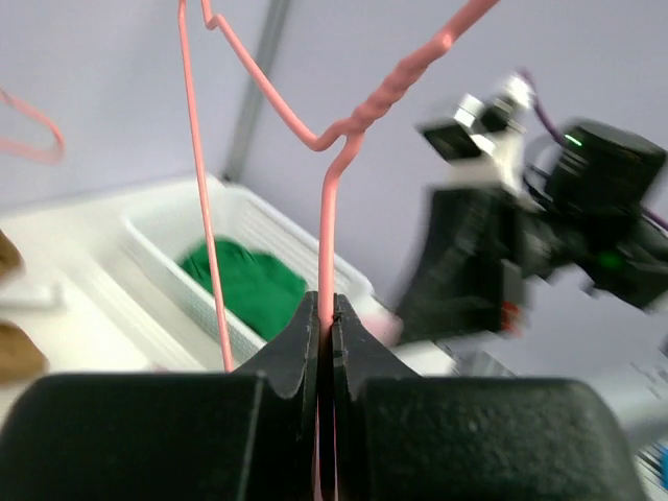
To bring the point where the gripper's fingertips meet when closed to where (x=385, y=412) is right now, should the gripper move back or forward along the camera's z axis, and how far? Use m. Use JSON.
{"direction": "back", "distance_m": 0.116}

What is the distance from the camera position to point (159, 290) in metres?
0.653

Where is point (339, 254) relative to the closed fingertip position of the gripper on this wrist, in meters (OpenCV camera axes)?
(0.012, -0.020, 0.814)

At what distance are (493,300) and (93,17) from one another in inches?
26.16

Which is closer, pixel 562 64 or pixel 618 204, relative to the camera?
pixel 618 204

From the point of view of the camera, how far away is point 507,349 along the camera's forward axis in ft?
2.687

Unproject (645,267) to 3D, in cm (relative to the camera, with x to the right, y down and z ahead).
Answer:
(22.6, 1.0, 29.4)

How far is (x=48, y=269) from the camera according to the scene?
1.989ft

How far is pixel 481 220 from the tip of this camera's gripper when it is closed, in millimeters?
153

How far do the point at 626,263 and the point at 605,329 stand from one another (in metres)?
0.505

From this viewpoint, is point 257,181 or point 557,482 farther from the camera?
point 257,181

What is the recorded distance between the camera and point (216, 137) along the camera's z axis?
3.071ft

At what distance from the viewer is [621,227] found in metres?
0.294

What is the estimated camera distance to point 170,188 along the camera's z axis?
2.948ft

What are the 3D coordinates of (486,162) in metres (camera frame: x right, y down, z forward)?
(0.103, -0.063, 0.277)

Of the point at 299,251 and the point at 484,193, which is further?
the point at 299,251

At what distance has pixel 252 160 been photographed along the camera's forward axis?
1024mm

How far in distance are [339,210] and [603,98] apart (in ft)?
1.732

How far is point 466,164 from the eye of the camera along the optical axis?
289 millimetres

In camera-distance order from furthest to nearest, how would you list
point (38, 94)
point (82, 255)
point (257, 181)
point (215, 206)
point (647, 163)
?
1. point (257, 181)
2. point (215, 206)
3. point (82, 255)
4. point (38, 94)
5. point (647, 163)

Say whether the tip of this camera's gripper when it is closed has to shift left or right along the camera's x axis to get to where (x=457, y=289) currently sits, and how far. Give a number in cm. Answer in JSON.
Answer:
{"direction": "right", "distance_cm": 8.1}

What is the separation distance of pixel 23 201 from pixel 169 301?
0.980ft

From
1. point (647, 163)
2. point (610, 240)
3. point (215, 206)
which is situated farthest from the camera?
point (215, 206)

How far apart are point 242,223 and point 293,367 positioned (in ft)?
2.449

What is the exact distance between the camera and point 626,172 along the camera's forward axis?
265 mm

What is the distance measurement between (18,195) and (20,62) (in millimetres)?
215

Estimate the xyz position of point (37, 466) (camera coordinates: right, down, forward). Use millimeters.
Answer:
(-22, 16, 30)
